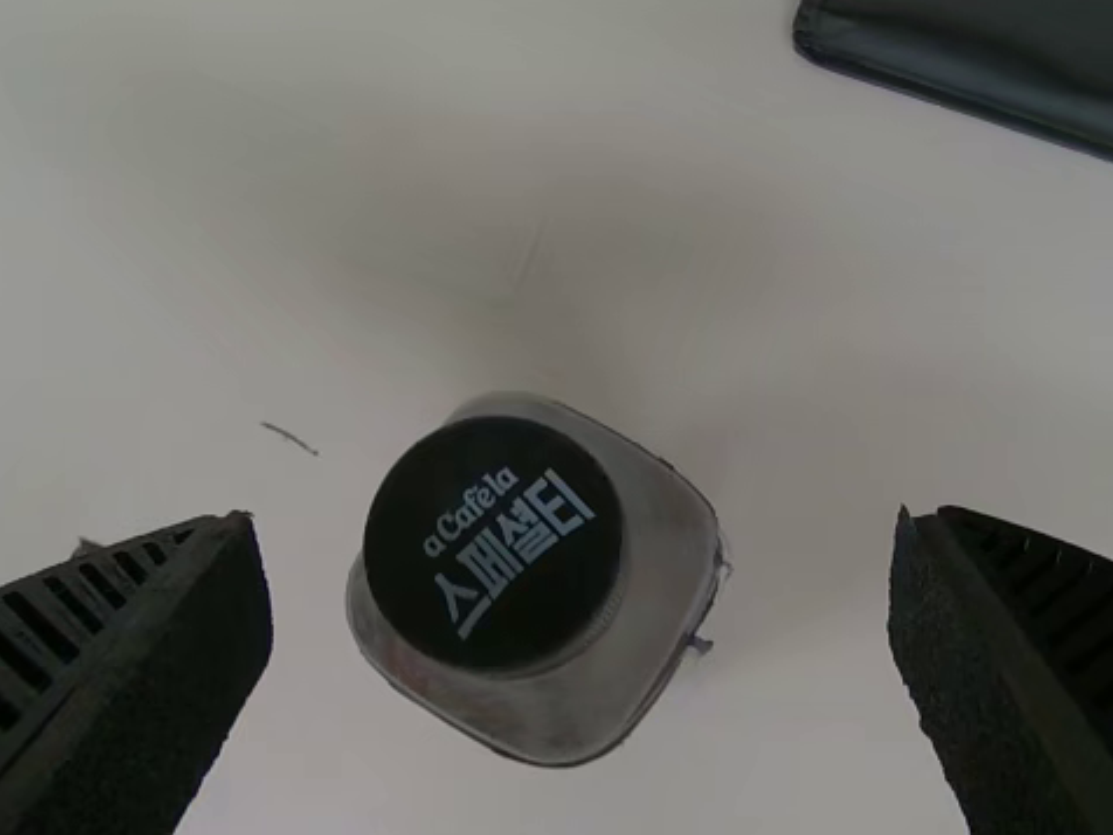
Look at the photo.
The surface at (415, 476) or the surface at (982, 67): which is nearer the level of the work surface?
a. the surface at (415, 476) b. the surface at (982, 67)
b.
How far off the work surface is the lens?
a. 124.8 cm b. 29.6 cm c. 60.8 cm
b.
